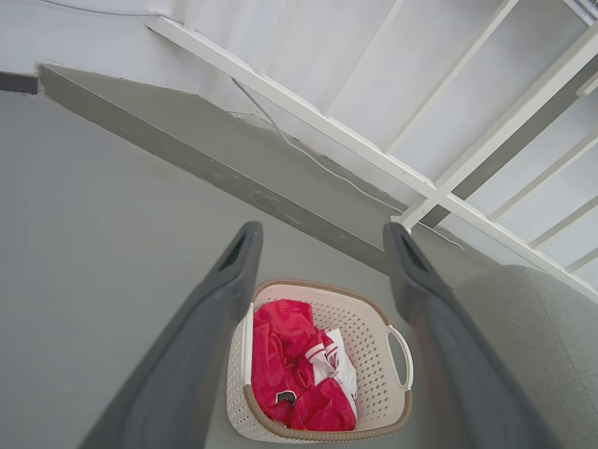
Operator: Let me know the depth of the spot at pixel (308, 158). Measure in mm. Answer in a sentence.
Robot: It's 998 millimeters away.
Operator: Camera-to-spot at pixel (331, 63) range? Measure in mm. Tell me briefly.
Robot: Looks like 739 millimeters.
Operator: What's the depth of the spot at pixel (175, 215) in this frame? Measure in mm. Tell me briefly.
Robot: Maybe 677 millimeters.
